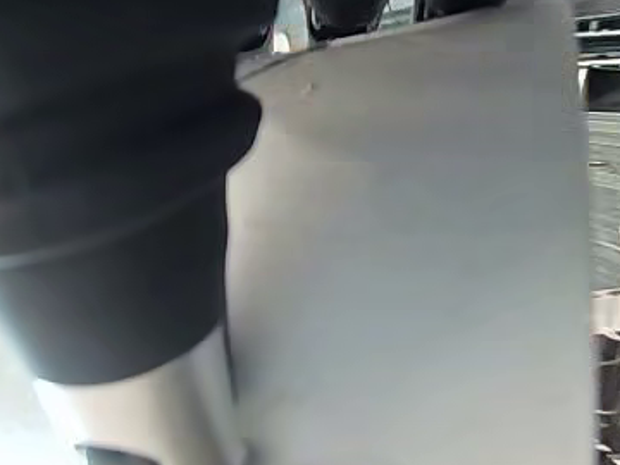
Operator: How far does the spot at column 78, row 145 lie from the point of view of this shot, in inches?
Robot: 1.9 in.
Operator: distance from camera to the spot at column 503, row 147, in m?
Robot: 0.074 m.
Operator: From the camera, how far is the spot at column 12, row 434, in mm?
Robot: 93 mm.
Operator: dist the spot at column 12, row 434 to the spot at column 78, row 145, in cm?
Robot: 7.3 cm.
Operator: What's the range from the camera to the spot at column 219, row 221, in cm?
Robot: 6.4 cm.
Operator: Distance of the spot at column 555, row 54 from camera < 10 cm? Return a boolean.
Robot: True
